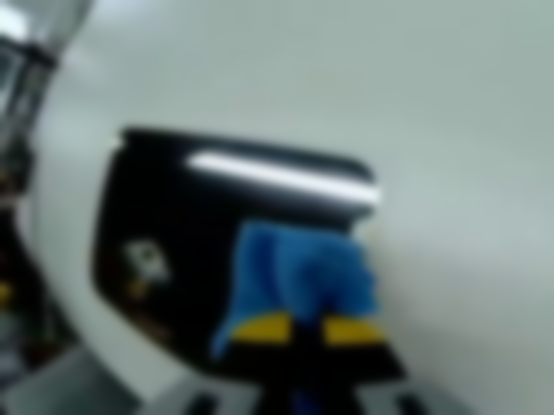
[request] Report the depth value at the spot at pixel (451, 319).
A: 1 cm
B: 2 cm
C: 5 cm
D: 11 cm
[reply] D: 11 cm
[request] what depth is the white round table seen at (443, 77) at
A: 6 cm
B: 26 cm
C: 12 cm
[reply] C: 12 cm
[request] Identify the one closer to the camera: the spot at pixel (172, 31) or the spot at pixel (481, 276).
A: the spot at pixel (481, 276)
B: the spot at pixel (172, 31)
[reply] A: the spot at pixel (481, 276)
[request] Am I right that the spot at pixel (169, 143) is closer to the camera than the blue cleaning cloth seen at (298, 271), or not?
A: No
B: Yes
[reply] A: No
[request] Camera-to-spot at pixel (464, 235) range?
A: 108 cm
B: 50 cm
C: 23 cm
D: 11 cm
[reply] D: 11 cm
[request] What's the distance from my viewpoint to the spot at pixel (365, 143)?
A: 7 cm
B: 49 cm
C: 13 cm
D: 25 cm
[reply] C: 13 cm
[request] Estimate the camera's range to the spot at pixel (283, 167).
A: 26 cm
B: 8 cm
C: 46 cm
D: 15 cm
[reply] D: 15 cm
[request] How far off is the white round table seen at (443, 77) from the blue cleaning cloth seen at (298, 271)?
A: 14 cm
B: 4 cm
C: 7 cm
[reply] A: 14 cm
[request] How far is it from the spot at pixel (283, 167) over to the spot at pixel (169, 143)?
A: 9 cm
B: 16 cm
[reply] A: 9 cm
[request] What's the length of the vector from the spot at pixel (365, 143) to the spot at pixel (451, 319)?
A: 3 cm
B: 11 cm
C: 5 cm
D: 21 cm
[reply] B: 11 cm
